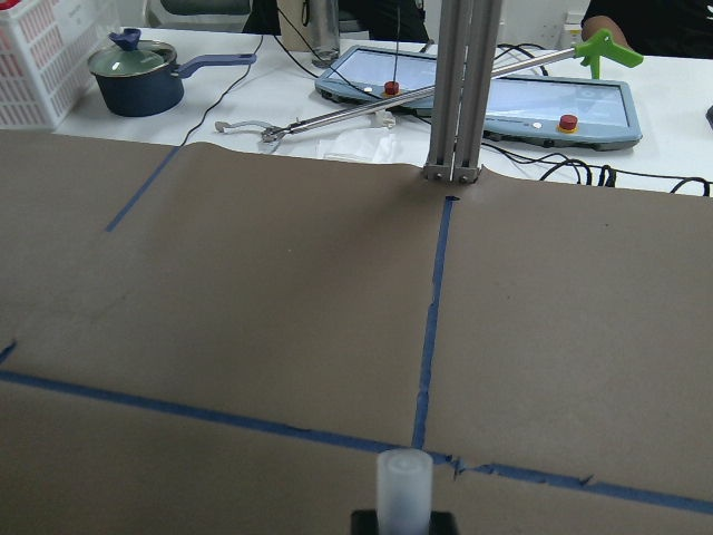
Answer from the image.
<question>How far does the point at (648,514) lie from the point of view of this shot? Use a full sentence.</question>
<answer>The distance between the lens and the point at (648,514) is 14.7in.</answer>
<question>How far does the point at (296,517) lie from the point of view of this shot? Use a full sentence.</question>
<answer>The distance between the lens and the point at (296,517) is 15.0in.</answer>
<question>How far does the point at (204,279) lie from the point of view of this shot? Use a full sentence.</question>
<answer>The distance between the lens and the point at (204,279) is 22.0in.</answer>
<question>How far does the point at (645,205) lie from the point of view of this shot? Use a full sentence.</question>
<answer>The distance between the lens and the point at (645,205) is 24.6in.</answer>
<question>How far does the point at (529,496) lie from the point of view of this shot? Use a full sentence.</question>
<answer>The distance between the lens and the point at (529,496) is 15.2in.</answer>
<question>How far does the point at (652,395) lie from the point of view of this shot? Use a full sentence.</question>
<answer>The distance between the lens and the point at (652,395) is 17.5in.</answer>
